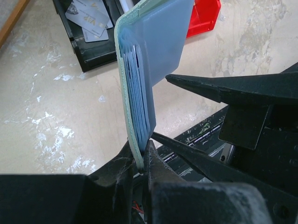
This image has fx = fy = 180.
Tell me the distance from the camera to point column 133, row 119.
Its depth is about 11.3 centimeters.
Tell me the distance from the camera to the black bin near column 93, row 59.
Close to 38.6 centimeters.
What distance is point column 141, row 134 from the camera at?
It's about 12.1 centimeters away.
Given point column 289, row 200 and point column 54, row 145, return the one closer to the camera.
It looks like point column 289, row 200 is nearer.
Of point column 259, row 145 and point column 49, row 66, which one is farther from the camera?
Point column 49, row 66.
